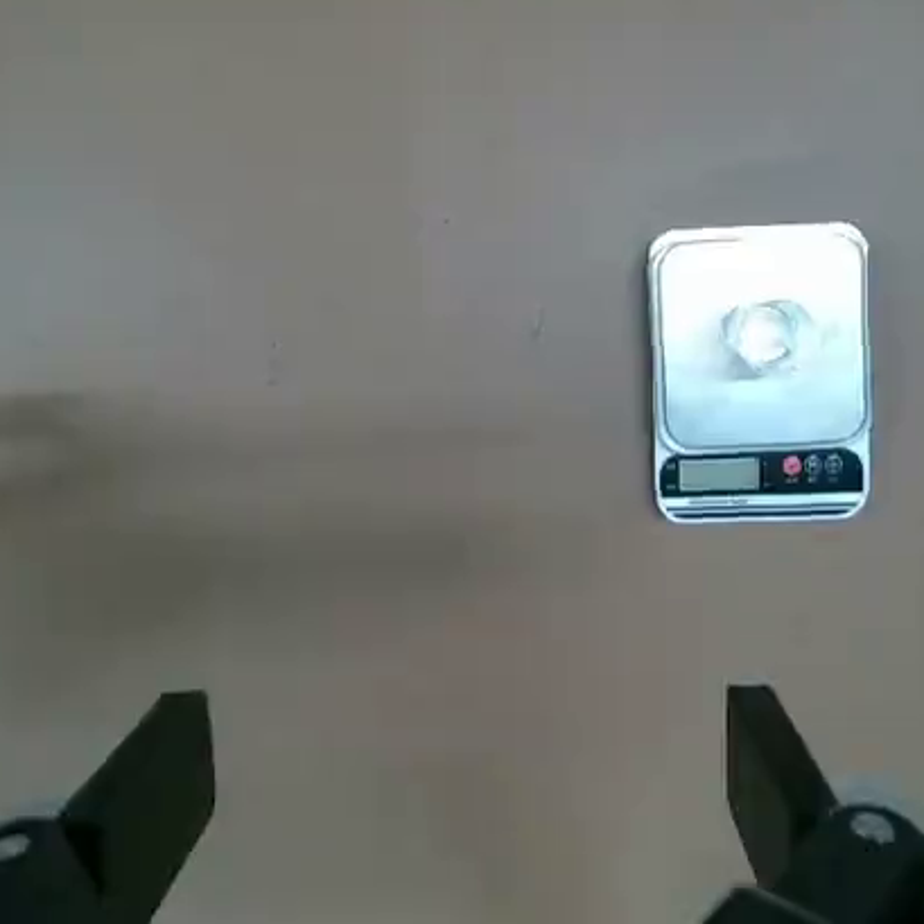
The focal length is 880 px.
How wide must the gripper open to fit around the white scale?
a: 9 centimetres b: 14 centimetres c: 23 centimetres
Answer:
b
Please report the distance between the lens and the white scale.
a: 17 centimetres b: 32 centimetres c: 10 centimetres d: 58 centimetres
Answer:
d
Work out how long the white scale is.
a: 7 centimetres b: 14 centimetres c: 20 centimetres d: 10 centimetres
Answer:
c
